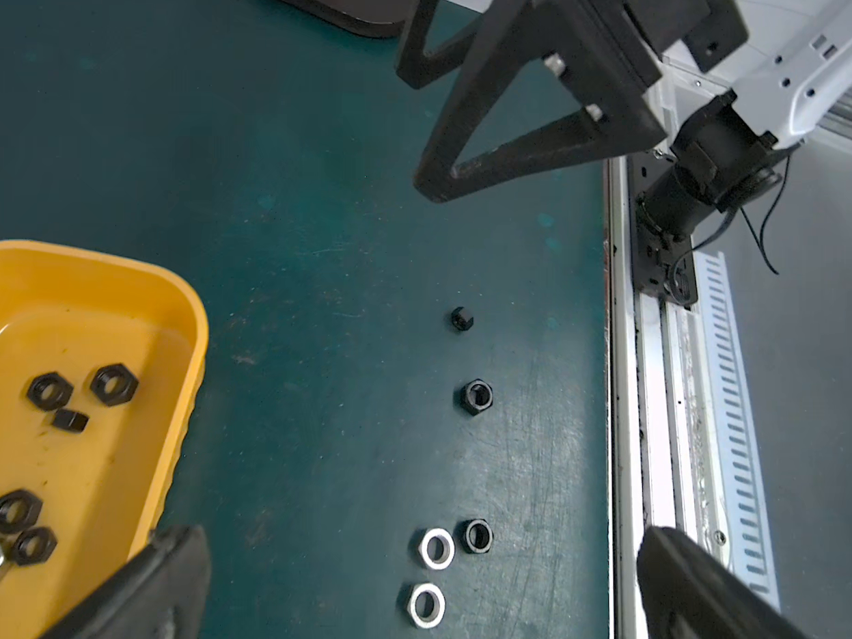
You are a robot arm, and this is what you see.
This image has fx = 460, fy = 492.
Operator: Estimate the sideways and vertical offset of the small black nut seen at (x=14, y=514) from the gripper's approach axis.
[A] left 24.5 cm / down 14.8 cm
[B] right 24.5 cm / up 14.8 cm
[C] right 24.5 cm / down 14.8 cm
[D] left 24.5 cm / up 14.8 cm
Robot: A
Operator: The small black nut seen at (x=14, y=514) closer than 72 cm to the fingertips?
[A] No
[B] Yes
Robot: B
